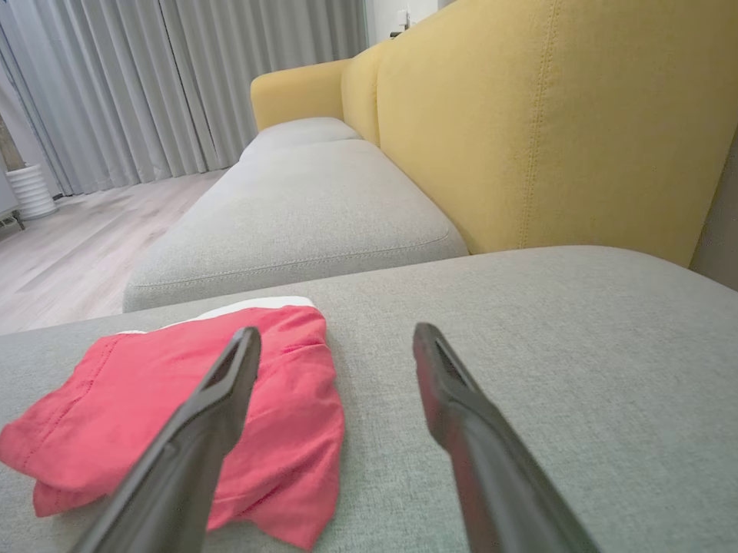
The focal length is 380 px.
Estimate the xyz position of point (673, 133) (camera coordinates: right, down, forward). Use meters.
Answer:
(0.375, -0.177, 0.507)

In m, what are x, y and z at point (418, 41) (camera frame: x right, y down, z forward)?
(0.113, -0.546, 0.936)

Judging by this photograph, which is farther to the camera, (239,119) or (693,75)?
(239,119)

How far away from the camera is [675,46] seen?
46.5cm

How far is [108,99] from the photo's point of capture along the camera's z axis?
3.054m

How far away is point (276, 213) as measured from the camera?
0.664 meters

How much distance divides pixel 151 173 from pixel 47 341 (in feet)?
11.722

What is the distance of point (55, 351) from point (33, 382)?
5.2 cm

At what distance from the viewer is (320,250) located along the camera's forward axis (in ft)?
1.850

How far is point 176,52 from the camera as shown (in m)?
3.016

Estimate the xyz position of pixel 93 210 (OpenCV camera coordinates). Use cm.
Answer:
(-202.5, -49.7, 263.1)

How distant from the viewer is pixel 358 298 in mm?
351

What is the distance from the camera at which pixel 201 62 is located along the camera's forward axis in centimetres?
307.8

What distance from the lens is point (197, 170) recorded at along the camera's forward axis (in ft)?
11.157

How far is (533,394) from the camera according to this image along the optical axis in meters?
0.227

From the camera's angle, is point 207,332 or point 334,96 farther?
point 334,96

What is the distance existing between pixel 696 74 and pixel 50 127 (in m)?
4.165

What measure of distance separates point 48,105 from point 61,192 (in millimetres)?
730

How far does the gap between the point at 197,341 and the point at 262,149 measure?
5.073 feet

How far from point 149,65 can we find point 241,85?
0.746 meters

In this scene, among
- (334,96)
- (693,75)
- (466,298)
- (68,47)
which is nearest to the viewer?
(466,298)

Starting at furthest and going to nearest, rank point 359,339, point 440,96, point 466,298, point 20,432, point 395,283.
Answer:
point 440,96
point 395,283
point 466,298
point 359,339
point 20,432

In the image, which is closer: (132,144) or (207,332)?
(207,332)
